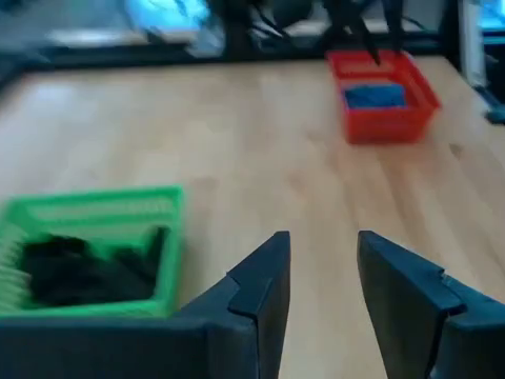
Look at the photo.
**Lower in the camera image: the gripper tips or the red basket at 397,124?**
the gripper tips

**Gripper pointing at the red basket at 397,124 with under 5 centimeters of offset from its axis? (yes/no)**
no

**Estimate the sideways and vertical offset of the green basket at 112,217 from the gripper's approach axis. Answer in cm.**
17.2 centimeters left, then 6.8 centimeters down

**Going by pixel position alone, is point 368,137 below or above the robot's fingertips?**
above

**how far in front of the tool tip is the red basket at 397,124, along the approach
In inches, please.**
11.9 inches

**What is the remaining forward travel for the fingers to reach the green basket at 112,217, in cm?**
17.8 centimeters

